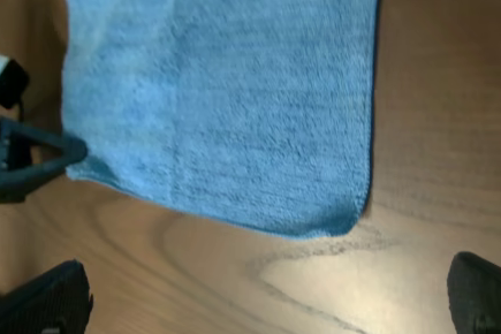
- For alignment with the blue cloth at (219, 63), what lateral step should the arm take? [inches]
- I'd say 1.2 inches left.
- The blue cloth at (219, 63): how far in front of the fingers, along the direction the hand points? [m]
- 0.187 meters.
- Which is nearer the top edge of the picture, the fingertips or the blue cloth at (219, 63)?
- The blue cloth at (219, 63) is nearer the top of the picture than the fingertips.
